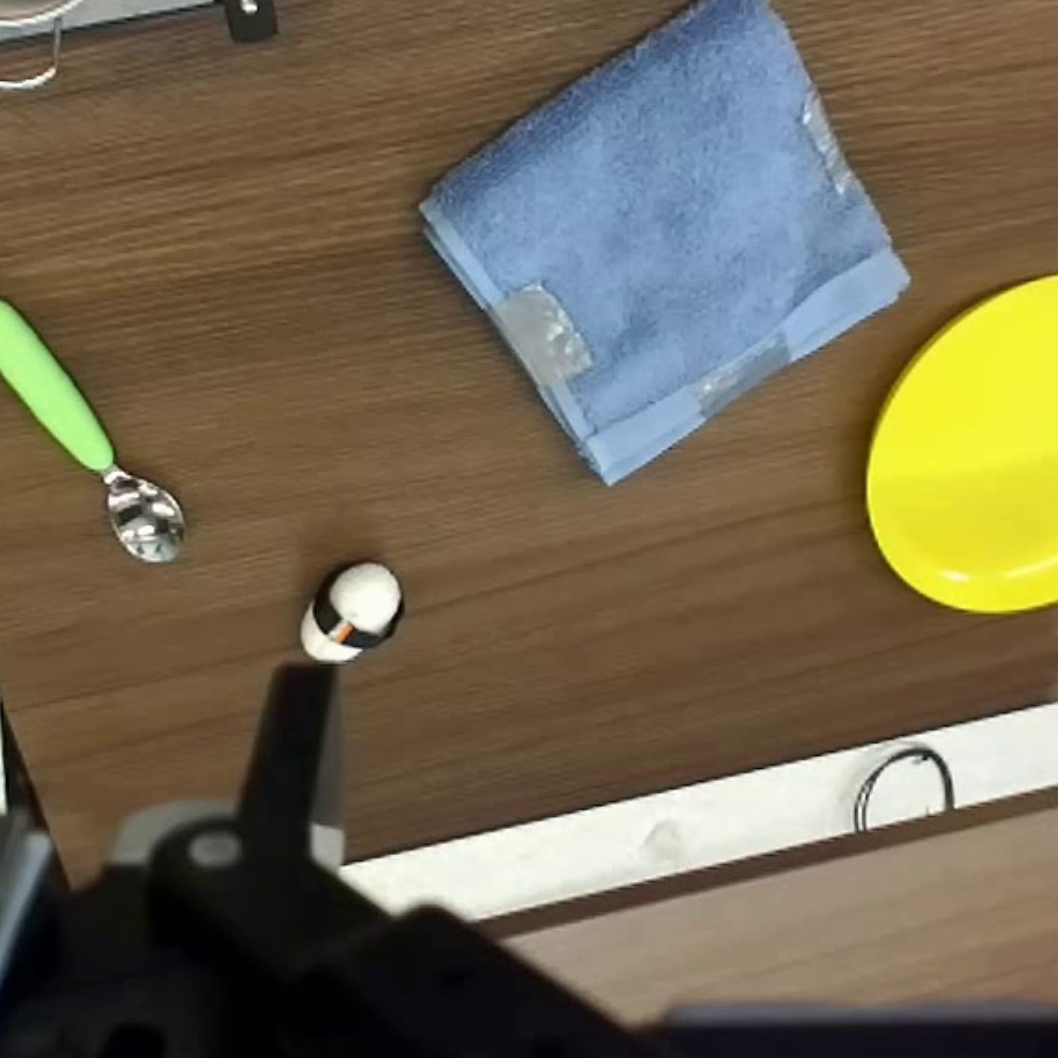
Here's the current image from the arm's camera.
How broad is the folded blue towel? Give it in centimetres. 16.2 cm
Could you tell me how far apart the yellow plate @ (1042, 441) and the desk @ (258, 311) really are? Give it in centimetres. 39.0 cm
How long would a straight line from the folded blue towel @ (666, 215) to the spoon @ (39, 381) be? Give it in centimetres. 27.2 cm
